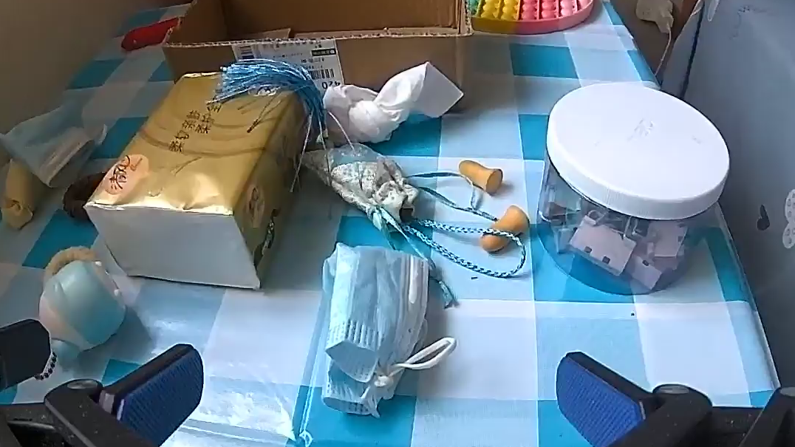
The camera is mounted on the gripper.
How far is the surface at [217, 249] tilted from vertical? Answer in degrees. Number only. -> 2
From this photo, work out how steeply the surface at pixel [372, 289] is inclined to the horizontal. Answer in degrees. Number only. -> 32
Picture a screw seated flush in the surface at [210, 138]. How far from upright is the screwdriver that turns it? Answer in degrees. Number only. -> 1
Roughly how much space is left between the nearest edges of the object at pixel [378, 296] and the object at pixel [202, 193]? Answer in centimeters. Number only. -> 3.7
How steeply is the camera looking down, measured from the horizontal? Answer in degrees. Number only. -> 46
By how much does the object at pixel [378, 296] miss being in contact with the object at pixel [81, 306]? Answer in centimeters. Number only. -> 10.7
